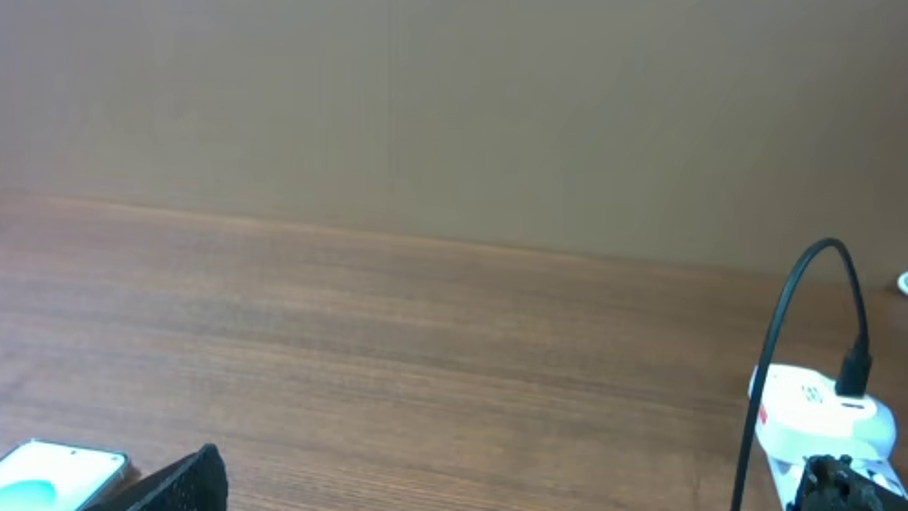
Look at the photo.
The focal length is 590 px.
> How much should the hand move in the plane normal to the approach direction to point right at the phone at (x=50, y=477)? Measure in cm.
It's 25.0 cm to the left and 16.3 cm down.
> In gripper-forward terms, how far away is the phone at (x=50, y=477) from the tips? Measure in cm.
Roughly 16.6 cm.
